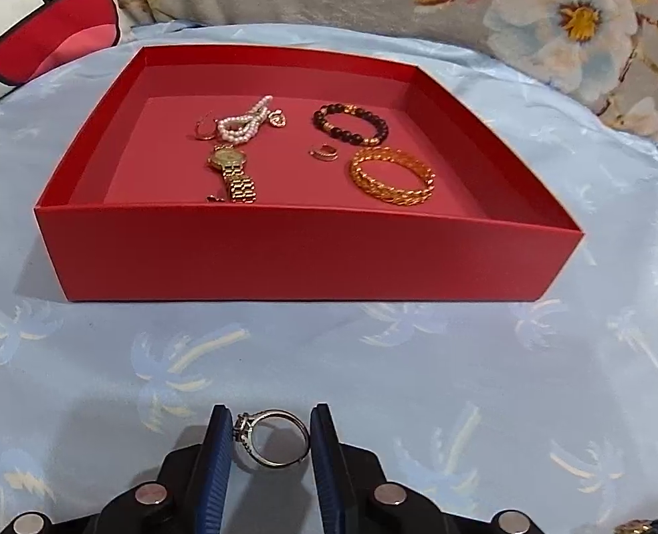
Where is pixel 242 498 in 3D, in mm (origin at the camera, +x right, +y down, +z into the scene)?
(-25, 72, 111)

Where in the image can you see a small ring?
(326, 151)

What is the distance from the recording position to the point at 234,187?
0.688 feet

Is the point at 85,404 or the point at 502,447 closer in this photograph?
the point at 85,404

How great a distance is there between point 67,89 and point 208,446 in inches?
14.88

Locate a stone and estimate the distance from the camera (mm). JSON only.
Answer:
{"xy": [244, 427], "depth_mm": 127}

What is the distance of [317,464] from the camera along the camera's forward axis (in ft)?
0.32

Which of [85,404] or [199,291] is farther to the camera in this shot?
[199,291]

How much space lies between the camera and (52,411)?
11.4 centimetres

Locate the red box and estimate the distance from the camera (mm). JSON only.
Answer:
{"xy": [309, 263], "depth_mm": 158}

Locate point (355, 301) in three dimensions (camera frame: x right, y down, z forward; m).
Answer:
(0.012, 0.015, 0.182)

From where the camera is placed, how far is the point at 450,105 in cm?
29.7

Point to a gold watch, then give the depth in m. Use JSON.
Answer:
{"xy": [233, 173], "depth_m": 0.231}

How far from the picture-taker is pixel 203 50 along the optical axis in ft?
0.97

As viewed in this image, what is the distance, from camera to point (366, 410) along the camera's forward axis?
0.14m

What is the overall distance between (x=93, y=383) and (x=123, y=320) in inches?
1.21

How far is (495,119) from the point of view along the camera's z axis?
0.40 meters

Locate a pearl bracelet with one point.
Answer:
(246, 123)

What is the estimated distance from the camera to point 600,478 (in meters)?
0.14

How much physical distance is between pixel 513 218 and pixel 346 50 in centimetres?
29.8

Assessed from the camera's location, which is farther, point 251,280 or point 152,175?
point 152,175

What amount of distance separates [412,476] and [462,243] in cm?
9.3

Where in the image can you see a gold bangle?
[393,180]
